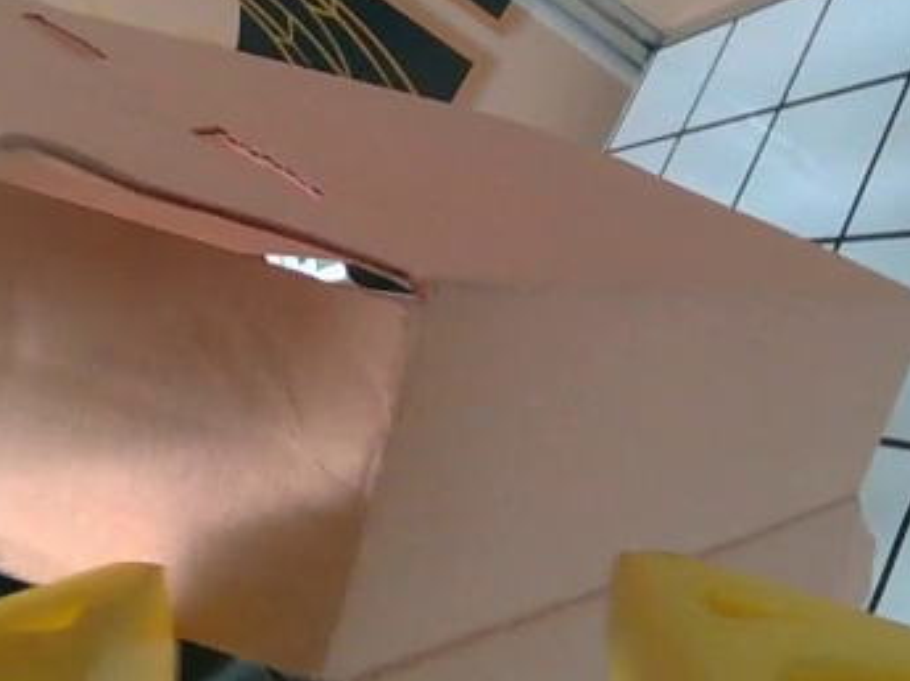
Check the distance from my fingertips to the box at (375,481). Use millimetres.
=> 14 millimetres
